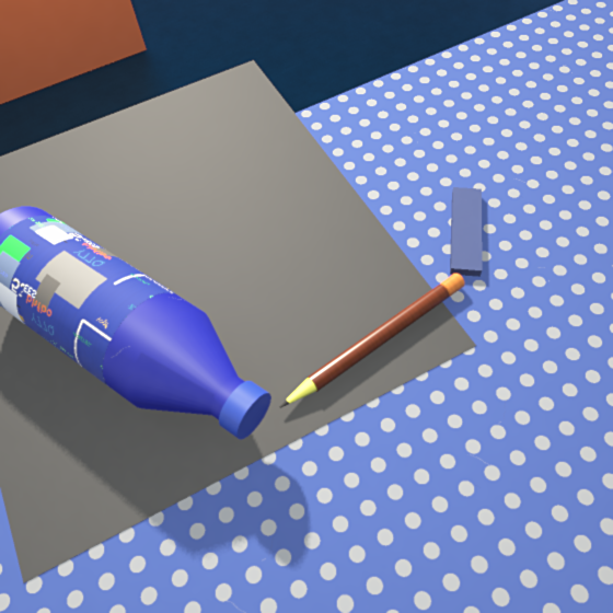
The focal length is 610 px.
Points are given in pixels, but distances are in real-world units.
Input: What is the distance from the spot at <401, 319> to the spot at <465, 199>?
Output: About 116 millimetres
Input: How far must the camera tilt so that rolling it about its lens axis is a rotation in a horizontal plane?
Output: About 32 deg
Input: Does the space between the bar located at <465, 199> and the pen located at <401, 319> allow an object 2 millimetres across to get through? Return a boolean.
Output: True
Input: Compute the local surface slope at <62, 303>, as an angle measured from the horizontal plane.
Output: About 29 deg
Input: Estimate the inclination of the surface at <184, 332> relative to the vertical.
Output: About 57 deg
